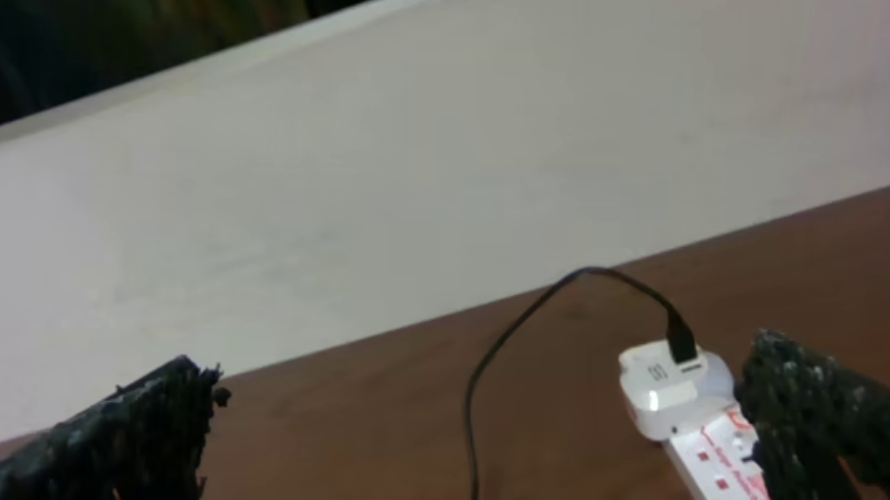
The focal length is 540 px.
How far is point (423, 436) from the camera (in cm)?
44.5
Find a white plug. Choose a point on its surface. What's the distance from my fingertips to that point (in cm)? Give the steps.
Where the fingertips would meet: pixel (454, 396), depth ≈ 9.5 cm
White plug: pixel (677, 393), depth ≈ 33.6 cm
Forward = object depth − fingertip depth = 33.6 − 9.5 = 24.1 cm
Right of the fingertips ≈ 13.9 cm
Down from the fingertips ≈ 8.7 cm
Distance = √(forward² + right² + down²) = √(24.1² + 13.9² + 8.7²) = 29.1 cm
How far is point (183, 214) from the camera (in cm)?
62.3
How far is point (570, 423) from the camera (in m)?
0.412
